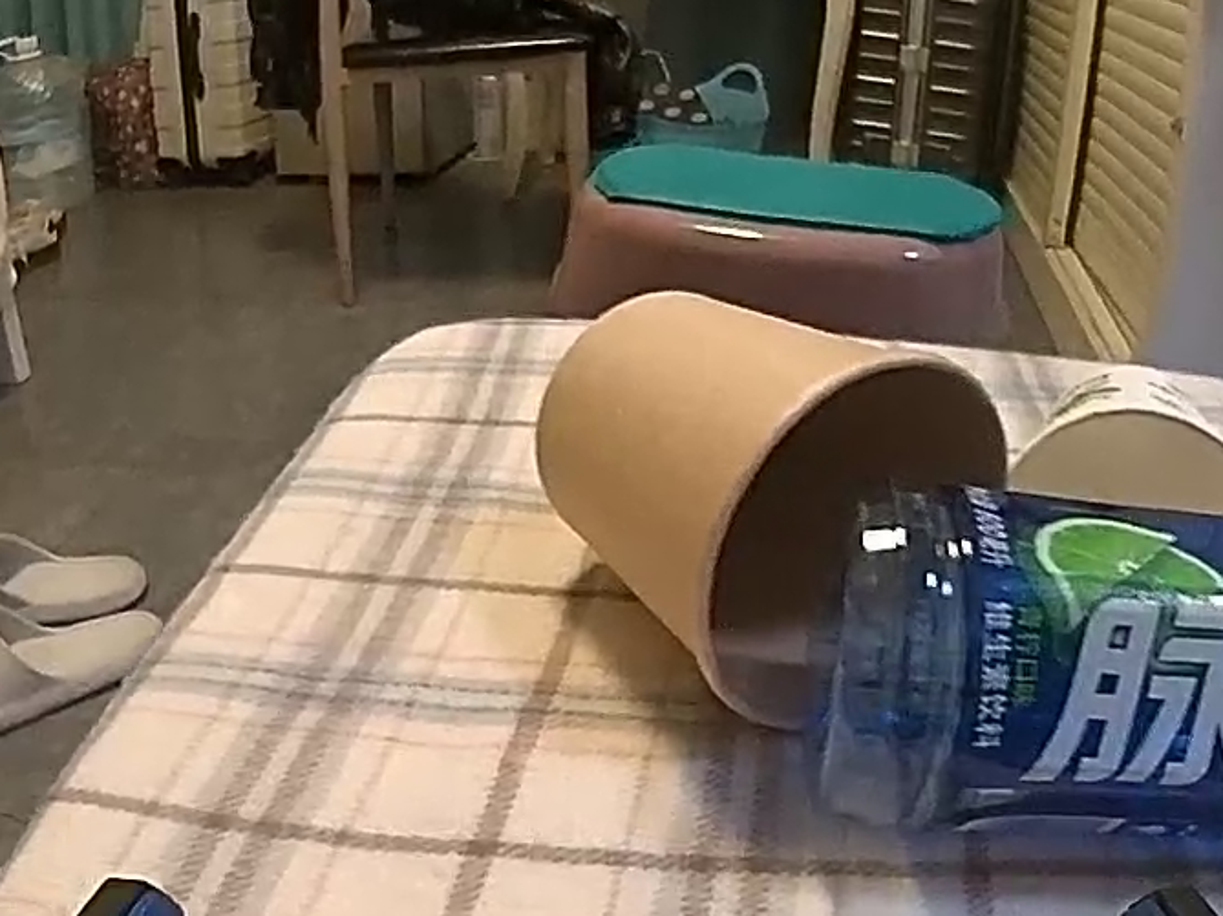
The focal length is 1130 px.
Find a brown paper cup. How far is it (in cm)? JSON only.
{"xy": [713, 448], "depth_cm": 22.1}
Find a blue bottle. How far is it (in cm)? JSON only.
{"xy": [1030, 653], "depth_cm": 18.9}
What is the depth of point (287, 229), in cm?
225.4
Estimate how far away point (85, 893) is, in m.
0.202
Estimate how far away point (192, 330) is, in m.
1.773
